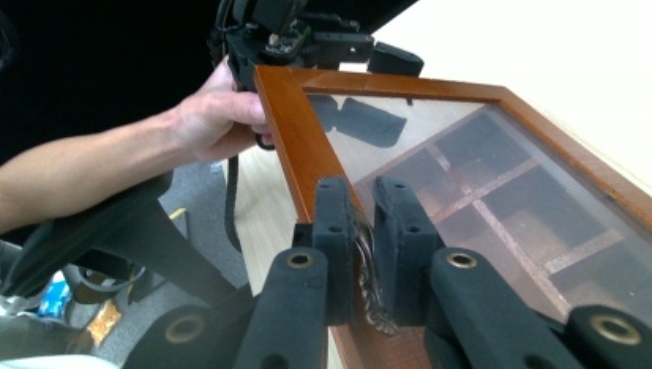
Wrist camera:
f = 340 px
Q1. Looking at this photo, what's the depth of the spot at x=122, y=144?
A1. 33.0 cm.

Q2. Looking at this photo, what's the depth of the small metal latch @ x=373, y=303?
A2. 9.3 cm.

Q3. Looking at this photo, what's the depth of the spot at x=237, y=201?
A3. 43.4 cm.

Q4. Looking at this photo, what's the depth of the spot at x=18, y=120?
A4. 52.2 cm.

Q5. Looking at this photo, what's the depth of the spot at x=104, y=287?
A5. 154.2 cm.

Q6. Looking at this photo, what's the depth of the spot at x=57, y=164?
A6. 35.3 cm.

